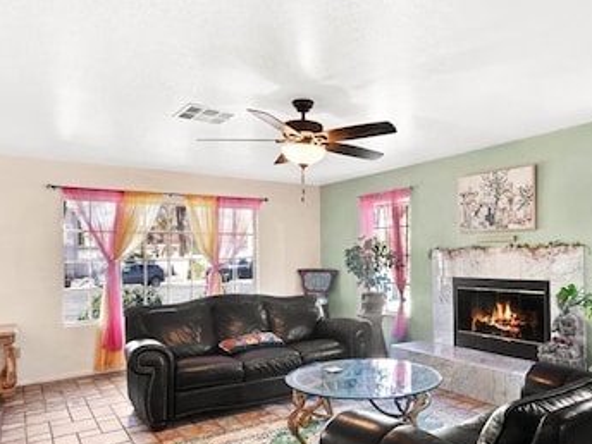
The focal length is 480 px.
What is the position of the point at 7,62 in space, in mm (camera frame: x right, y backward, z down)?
(-1643, -3113, -909)

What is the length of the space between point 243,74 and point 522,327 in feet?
11.6

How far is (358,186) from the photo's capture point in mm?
6862

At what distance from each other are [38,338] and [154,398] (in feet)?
8.27

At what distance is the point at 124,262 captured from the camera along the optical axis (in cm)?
627

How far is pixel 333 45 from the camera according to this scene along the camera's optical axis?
2683mm

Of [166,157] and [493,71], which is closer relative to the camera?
[493,71]

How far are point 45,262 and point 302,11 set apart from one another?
4708 mm

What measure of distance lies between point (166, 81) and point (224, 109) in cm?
58

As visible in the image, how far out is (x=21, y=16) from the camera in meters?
2.53

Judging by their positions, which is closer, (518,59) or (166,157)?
(518,59)

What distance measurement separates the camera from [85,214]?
602 centimetres

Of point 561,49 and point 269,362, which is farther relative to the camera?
point 269,362

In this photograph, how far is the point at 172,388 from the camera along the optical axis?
3918mm

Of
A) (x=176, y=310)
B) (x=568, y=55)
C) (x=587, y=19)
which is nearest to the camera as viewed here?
(x=587, y=19)

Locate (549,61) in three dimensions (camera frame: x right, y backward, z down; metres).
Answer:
(1.54, -2.79, -0.97)

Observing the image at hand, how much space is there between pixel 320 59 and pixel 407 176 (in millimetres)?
3395

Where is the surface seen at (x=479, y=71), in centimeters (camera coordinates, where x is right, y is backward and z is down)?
(117, -297, -94)

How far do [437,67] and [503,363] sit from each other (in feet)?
9.50

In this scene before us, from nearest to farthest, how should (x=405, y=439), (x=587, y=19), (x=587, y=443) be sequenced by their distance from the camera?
(x=587, y=443) < (x=405, y=439) < (x=587, y=19)

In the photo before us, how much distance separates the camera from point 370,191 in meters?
6.59

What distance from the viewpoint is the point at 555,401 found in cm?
142

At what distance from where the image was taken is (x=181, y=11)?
2418mm
